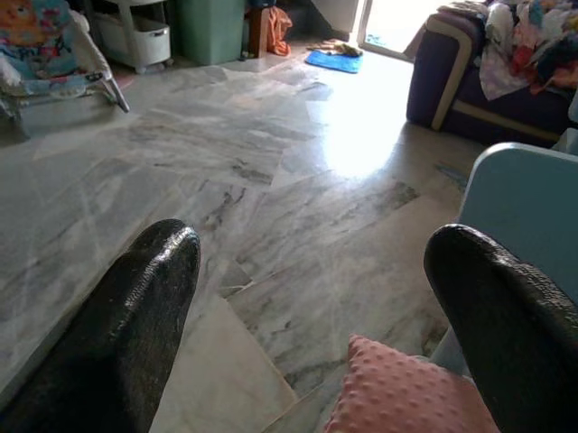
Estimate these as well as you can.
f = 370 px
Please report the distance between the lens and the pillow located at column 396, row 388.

Roughly 46.3cm.

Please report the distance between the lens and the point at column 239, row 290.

Roughly 99.3cm.

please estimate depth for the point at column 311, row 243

Roughly 116.1cm.

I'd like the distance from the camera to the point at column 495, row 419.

Roughly 7.7cm.

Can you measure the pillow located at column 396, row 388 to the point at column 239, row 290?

Roughly 59.8cm.

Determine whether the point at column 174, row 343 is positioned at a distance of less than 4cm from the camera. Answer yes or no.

No.

